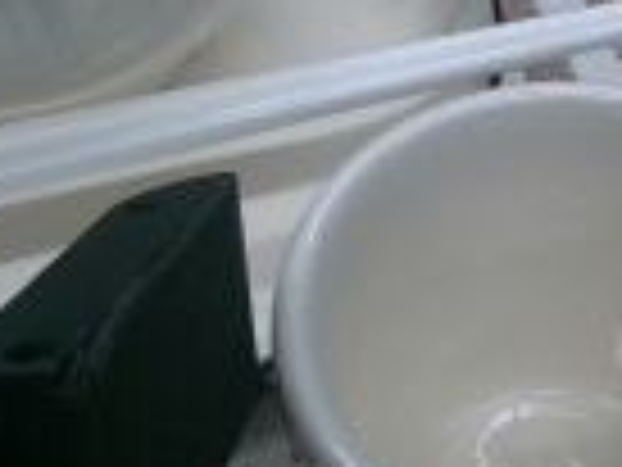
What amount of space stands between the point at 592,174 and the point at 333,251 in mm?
38

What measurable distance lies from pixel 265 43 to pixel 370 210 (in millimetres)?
119

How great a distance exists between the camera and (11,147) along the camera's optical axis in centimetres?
16.8

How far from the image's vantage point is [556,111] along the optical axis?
117 millimetres

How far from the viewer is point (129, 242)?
95 mm

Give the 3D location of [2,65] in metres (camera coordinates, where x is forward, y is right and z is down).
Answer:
(0.164, -0.045, -0.025)

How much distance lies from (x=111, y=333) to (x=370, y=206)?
1.72 inches

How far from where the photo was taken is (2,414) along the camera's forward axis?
0.078 metres

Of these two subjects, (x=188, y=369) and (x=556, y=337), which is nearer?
(x=188, y=369)

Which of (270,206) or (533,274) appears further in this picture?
(270,206)

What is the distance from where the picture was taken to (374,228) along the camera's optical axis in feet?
0.390

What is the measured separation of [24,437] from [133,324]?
1.2cm

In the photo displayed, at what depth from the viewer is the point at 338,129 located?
0.202 meters

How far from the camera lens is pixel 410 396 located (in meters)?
0.145

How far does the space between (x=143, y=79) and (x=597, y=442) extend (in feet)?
0.329

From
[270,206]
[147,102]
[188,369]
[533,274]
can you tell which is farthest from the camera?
[270,206]

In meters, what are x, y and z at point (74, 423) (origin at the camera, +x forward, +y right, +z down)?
(0.076, -0.017, 0.014)

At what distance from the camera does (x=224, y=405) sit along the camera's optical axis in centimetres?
10.2

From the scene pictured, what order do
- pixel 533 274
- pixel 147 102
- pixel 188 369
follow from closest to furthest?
pixel 188 369 < pixel 533 274 < pixel 147 102

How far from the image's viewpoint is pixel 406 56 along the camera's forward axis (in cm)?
17.1

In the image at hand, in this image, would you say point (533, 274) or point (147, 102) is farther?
point (147, 102)

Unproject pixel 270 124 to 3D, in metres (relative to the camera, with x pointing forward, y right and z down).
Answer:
(0.170, -0.006, -0.018)

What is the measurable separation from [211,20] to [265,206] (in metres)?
0.035
